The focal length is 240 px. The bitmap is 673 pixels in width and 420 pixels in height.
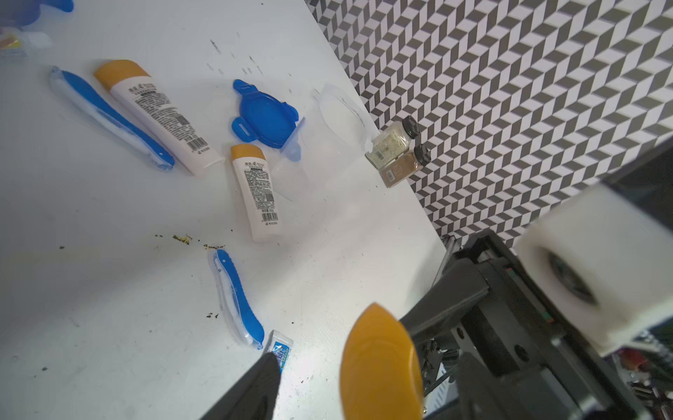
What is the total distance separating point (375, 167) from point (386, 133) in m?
0.086

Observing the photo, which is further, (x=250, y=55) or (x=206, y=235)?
(x=250, y=55)

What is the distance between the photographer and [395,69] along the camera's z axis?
57.9cm

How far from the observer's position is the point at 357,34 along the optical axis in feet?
1.928

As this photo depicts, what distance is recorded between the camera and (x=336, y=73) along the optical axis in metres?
0.569

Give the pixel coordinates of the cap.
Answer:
[381, 363]

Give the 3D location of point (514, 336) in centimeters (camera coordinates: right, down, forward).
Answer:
(7.7, 5.1, 11.7)

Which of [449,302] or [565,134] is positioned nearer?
[449,302]

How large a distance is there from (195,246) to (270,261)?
8.3 centimetres

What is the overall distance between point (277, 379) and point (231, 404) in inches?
1.06

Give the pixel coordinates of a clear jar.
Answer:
(340, 112)

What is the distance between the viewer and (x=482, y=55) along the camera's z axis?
19.27 inches

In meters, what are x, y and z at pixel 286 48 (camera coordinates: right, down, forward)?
(-0.140, -0.329, 0.466)

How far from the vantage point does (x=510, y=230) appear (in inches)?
24.26

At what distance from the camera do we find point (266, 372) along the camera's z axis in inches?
3.12

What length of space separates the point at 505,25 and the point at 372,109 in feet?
1.032

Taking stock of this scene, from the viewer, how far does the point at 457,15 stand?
0.482 m

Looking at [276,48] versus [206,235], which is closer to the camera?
[206,235]

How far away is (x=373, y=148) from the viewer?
0.509 m
